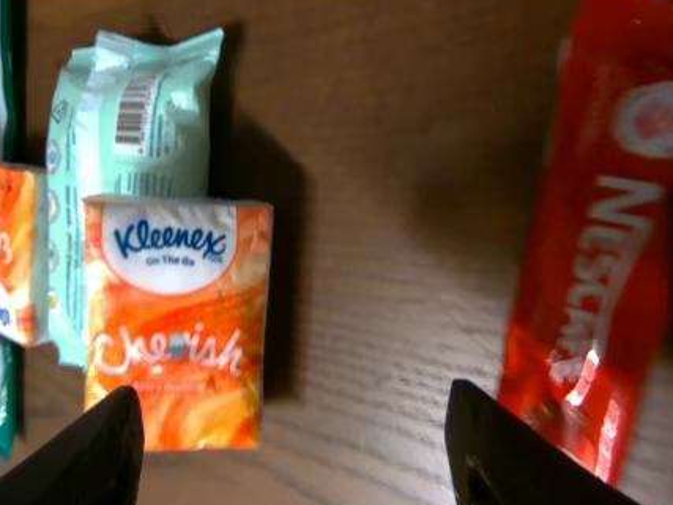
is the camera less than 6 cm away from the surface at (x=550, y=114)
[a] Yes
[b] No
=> [b] No
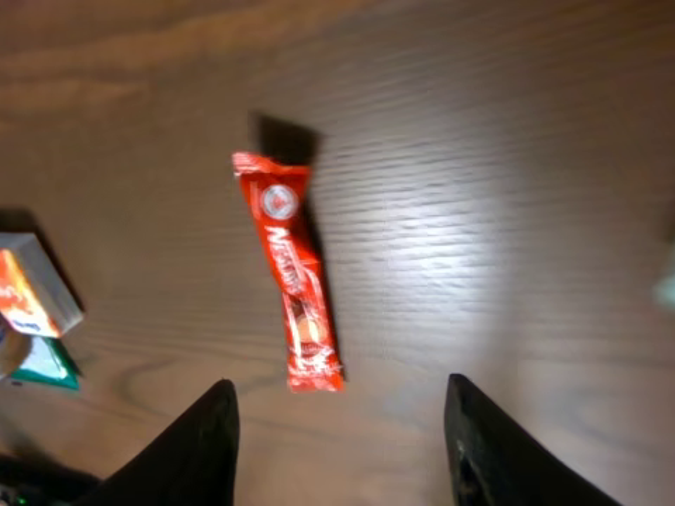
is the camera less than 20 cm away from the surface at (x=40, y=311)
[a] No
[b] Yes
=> [a] No
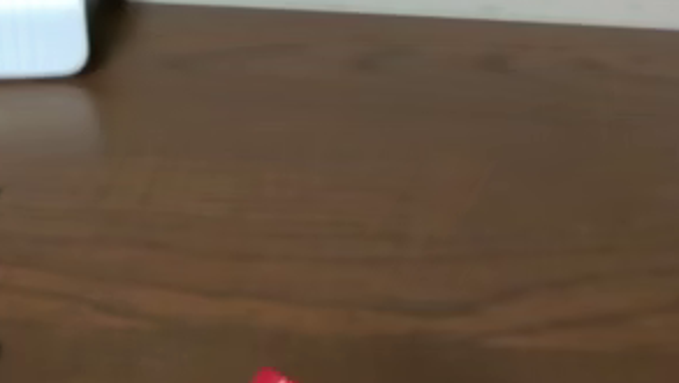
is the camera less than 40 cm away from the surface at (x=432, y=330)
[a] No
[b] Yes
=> [b] Yes
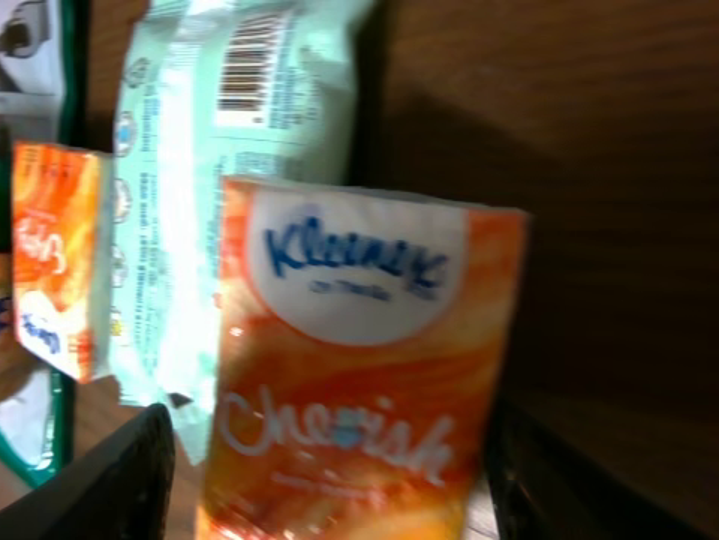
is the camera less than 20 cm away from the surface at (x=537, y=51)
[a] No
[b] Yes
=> [b] Yes
